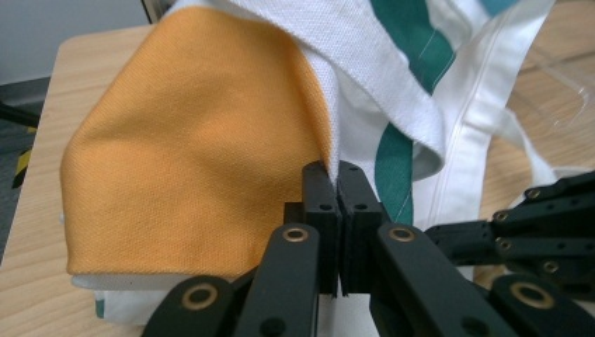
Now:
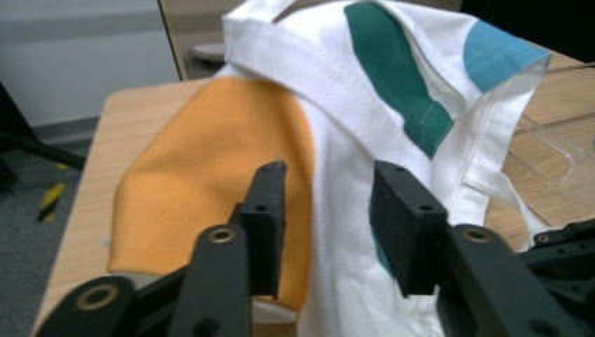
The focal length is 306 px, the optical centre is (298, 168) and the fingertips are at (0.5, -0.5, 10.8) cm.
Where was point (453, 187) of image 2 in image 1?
[453, 127]
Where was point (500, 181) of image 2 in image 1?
[503, 119]
